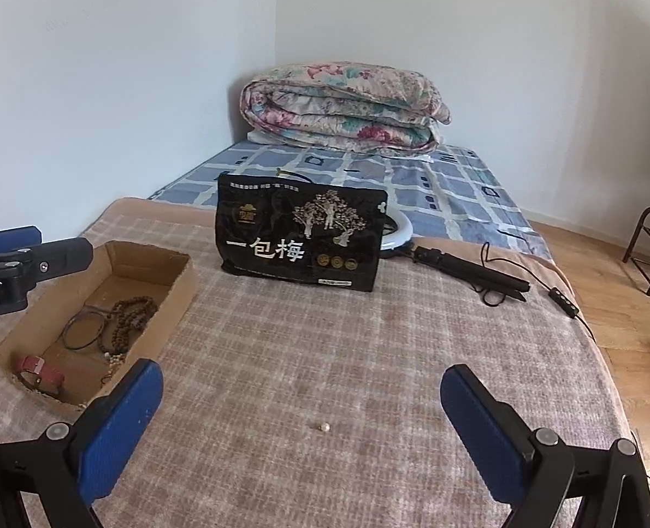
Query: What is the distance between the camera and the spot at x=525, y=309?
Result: The range from the camera to the spot at x=525, y=309 is 0.474 m.
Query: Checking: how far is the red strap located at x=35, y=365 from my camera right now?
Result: Looking through the camera, the red strap located at x=35, y=365 is about 0.235 m away.
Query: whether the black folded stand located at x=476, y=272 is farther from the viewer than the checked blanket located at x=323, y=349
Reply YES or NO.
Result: YES
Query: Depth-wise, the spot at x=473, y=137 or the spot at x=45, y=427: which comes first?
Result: Of the spot at x=473, y=137 and the spot at x=45, y=427, the one in front from the camera's view is the spot at x=45, y=427.
